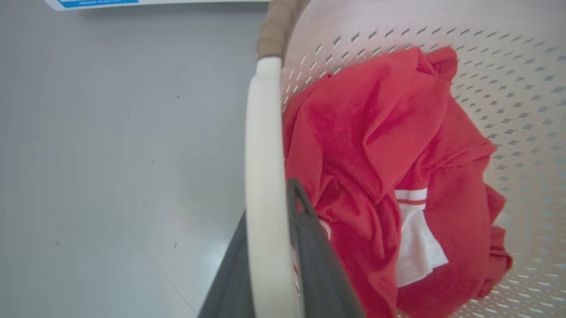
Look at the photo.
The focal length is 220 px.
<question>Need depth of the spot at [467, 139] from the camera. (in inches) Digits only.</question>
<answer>5.6</answer>
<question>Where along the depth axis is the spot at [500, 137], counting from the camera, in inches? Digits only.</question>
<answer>8.7</answer>
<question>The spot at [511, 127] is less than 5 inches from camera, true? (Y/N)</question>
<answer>N.</answer>
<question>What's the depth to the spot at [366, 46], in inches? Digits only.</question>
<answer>5.6</answer>
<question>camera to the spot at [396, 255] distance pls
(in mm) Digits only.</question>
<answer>146</answer>
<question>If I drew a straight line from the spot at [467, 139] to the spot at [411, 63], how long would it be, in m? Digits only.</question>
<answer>0.065</answer>
